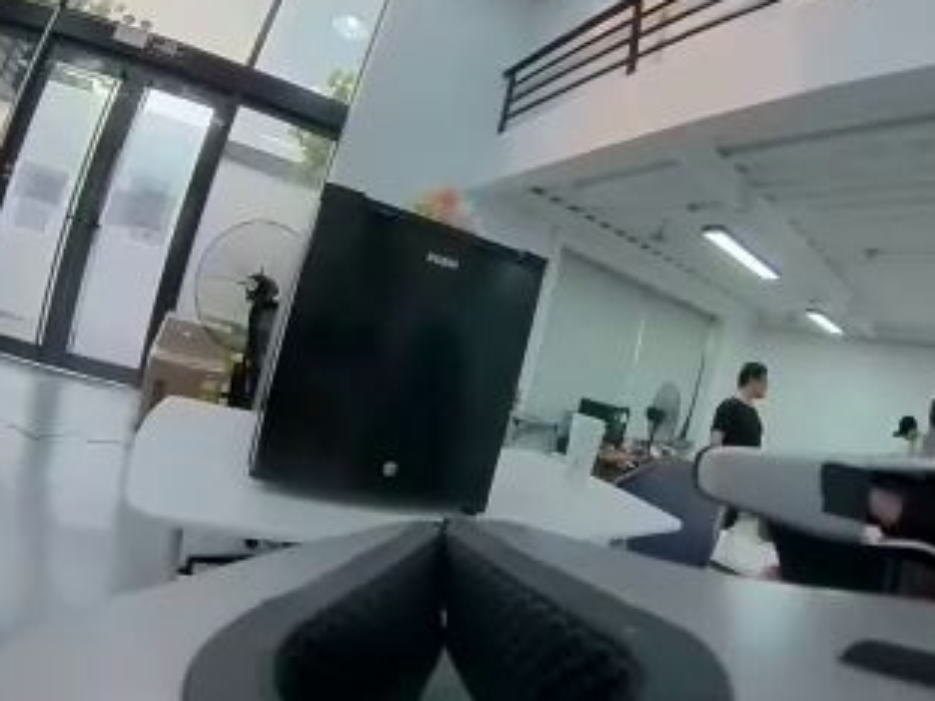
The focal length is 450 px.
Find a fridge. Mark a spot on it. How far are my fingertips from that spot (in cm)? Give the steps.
Where the fingertips would meet: at (474, 514), depth ≈ 11.0 cm
Fridge: at (385, 369), depth ≈ 72.7 cm
Ahead = object depth - fingertip depth = 72.7 - 11.0 = 61.7 cm
Right of the fingertips ≈ -10.3 cm
Down from the fingertips ≈ 5.0 cm
Distance = √(ahead² + right² + down²) = √(61.7² + (-10.3)² + 5.0²) = 62.8 cm
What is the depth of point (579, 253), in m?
4.801
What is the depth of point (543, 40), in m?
3.995
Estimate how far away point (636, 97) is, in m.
2.612
